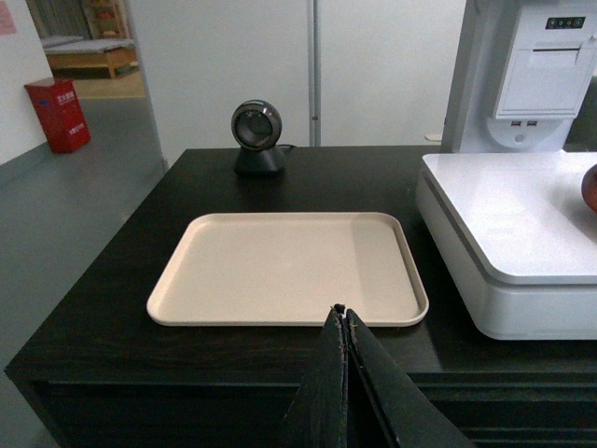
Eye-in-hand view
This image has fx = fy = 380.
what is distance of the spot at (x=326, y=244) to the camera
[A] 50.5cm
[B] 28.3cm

A

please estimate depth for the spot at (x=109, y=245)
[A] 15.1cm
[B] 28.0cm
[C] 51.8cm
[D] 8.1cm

C

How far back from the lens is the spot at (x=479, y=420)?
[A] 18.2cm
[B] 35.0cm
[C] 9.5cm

B

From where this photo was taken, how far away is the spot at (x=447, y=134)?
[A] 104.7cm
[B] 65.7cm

B

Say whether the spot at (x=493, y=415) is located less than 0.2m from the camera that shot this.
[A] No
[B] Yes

A

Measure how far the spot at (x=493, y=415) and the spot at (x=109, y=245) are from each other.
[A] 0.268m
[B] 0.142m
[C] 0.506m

C

